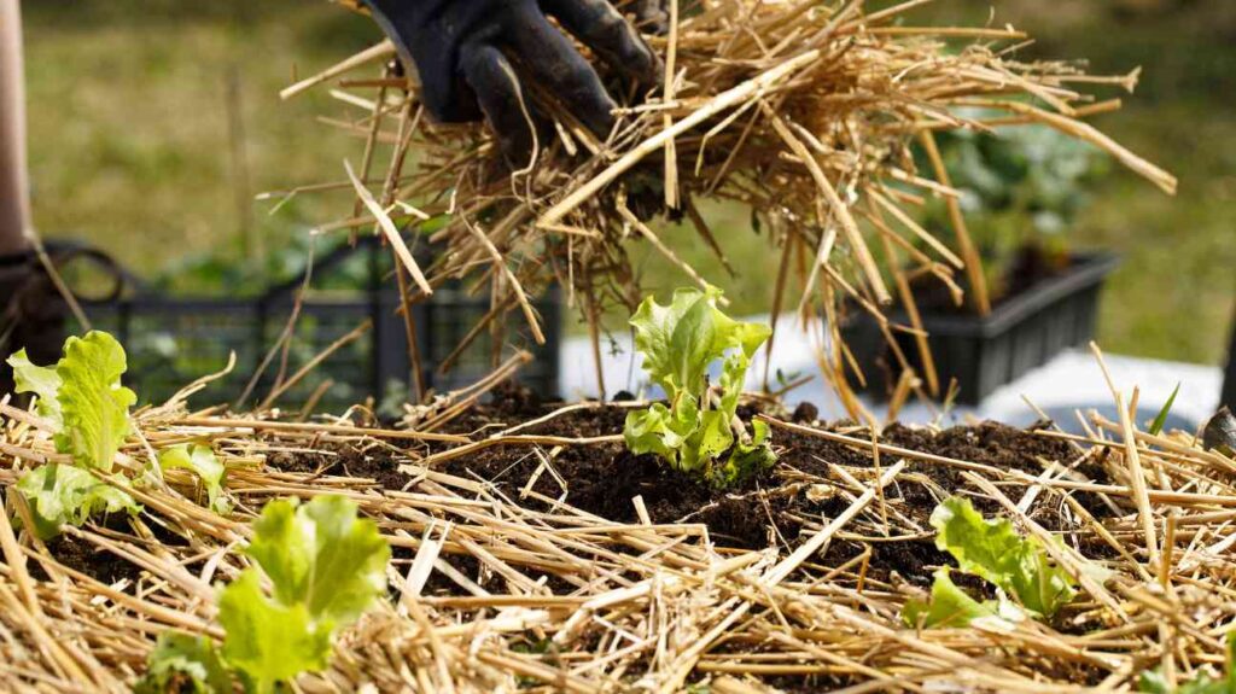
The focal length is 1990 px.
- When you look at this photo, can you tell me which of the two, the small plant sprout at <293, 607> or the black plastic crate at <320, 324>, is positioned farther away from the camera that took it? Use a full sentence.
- Measured from the camera, the farther of the small plant sprout at <293, 607> and the black plastic crate at <320, 324> is the black plastic crate.
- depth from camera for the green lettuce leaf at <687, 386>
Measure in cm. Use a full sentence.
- The green lettuce leaf at <687, 386> sits 98.0 centimetres from the camera.
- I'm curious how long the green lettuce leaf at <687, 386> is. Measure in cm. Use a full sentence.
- A ruler laid along the green lettuce leaf at <687, 386> would read about 9.6 centimetres.
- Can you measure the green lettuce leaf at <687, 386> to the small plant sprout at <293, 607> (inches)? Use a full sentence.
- In the real scene, the green lettuce leaf at <687, 386> and the small plant sprout at <293, 607> are separated by 10.6 inches, point to point.
